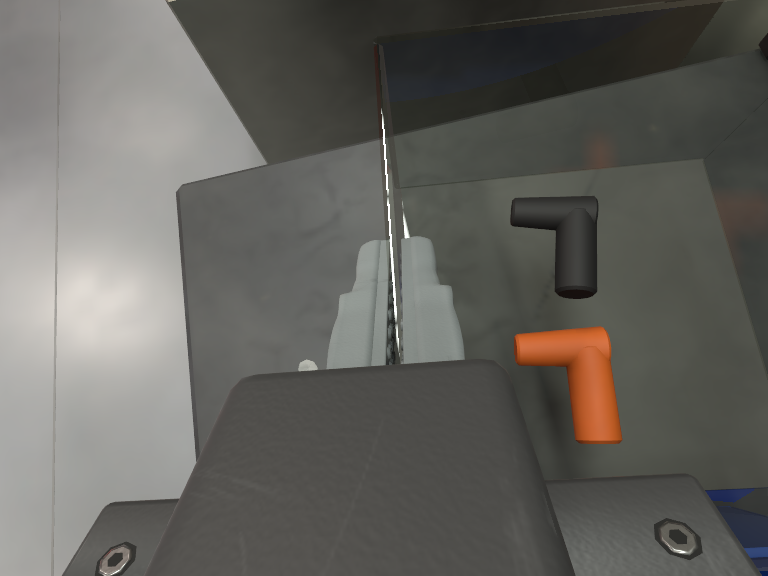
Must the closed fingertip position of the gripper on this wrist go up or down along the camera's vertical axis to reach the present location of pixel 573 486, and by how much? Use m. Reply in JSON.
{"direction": "down", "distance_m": 0.036}

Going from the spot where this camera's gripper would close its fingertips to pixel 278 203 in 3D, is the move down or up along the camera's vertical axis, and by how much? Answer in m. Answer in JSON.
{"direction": "up", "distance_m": 0.045}

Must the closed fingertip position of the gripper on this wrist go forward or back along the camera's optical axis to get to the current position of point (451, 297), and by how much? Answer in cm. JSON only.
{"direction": "back", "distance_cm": 4.4}

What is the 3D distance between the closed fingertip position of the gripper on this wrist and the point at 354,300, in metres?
0.045

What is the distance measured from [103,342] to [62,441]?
0.832ft

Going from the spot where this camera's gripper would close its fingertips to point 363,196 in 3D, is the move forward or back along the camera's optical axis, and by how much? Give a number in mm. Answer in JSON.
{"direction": "forward", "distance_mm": 130}

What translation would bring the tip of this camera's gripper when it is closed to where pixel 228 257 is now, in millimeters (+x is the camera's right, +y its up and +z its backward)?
(-105, 9, -126)

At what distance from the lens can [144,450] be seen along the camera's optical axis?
1.110 metres

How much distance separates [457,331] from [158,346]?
4.055 ft

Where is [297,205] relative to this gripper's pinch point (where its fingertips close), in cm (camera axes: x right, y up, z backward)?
(-6.2, 4.4, -13.2)

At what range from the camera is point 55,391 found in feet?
3.849

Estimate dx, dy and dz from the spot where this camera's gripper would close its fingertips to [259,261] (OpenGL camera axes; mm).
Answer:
(-84, 6, -123)

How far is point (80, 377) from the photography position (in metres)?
1.178

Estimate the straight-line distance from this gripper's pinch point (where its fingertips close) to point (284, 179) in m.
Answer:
0.168

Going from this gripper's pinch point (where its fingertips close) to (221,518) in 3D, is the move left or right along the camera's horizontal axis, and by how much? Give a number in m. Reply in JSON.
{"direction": "left", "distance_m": 0.018}

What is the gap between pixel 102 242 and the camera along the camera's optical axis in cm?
128.5

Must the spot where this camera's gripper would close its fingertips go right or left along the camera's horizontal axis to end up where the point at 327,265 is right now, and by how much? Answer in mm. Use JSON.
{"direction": "left", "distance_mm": 40}

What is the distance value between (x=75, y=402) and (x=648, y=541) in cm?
139.7

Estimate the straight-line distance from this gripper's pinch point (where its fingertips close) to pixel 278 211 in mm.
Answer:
157

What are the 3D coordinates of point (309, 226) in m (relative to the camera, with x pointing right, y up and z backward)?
(-0.048, 0.040, -0.295)
